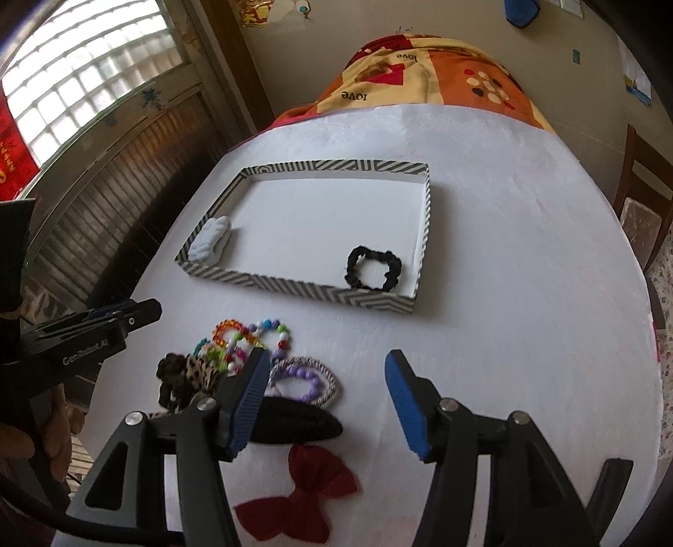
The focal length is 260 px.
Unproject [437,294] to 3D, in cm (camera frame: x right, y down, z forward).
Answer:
(11.8, 0.7, 25.4)

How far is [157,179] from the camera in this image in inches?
19.04

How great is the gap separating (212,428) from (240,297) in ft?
0.84

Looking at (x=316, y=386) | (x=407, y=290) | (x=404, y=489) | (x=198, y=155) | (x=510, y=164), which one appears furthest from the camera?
(x=198, y=155)

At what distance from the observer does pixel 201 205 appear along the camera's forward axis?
1.512 feet

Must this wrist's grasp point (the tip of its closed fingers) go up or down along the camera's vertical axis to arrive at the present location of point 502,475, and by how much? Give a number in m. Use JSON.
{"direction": "down", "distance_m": 0.018}

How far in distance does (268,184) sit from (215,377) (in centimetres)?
34.4

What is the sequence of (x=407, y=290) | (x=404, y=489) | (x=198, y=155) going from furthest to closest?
1. (x=198, y=155)
2. (x=407, y=290)
3. (x=404, y=489)

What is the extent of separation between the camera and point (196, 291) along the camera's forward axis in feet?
1.10

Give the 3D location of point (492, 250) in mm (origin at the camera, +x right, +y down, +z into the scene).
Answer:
(203, -44, 264)

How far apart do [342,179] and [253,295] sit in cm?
23.4

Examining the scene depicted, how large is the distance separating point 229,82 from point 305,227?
65.1 cm

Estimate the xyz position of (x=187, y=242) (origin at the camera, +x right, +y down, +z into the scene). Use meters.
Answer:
(-0.209, -0.067, 0.349)

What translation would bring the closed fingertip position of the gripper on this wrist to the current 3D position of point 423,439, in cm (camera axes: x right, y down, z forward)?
(2.9, 1.0, -6.4)

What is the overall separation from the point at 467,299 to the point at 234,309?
0.27 m

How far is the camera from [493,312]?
22.6cm

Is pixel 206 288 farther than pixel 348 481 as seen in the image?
Yes

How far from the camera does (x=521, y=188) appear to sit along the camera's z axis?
0.30 meters

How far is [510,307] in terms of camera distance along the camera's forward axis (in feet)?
0.73

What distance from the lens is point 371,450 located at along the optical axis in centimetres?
18.8

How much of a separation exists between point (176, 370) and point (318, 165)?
0.36 m

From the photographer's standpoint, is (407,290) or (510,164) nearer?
(407,290)

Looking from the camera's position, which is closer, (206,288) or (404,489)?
(404,489)

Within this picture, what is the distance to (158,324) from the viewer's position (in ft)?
1.06

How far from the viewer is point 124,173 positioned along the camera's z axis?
0.39 m

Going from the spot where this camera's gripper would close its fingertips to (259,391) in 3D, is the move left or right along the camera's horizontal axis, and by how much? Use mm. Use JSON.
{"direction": "left", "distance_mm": 29}

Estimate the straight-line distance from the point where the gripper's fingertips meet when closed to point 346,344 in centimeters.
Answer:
12.2
